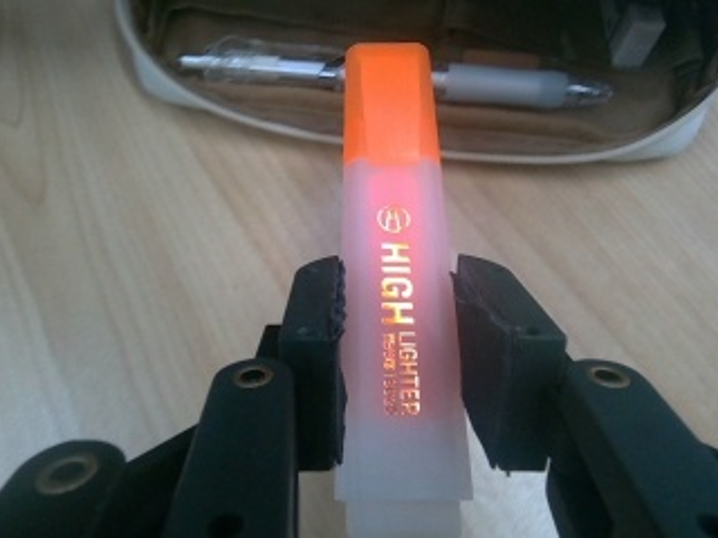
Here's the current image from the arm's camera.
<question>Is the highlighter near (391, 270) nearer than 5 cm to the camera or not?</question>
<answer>No</answer>
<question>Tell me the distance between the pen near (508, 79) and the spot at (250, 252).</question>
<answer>10.2 cm</answer>
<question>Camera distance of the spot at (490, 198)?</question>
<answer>16.1 cm</answer>
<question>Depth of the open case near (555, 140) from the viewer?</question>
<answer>16.1 cm</answer>
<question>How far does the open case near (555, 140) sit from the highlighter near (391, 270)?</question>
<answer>10.4 cm</answer>
